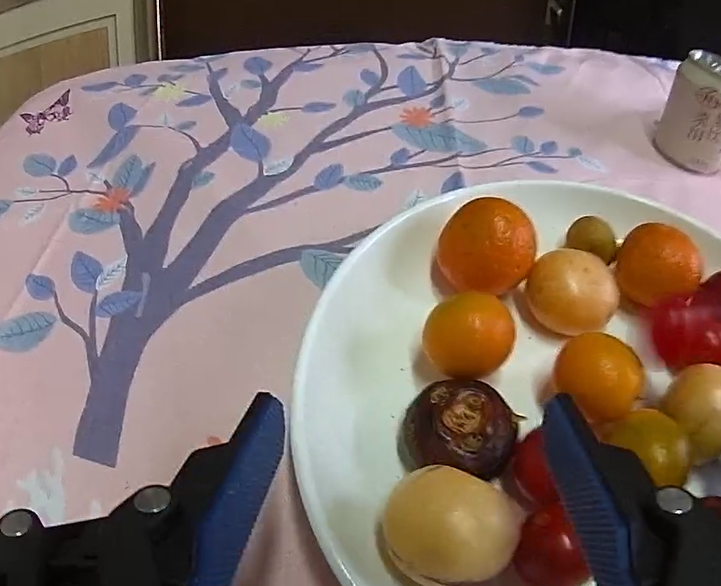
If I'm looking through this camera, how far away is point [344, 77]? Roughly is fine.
40 cm.

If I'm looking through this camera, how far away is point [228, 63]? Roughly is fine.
43 cm.

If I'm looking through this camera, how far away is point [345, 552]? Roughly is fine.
13 cm.

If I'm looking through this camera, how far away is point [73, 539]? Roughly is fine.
7 cm.

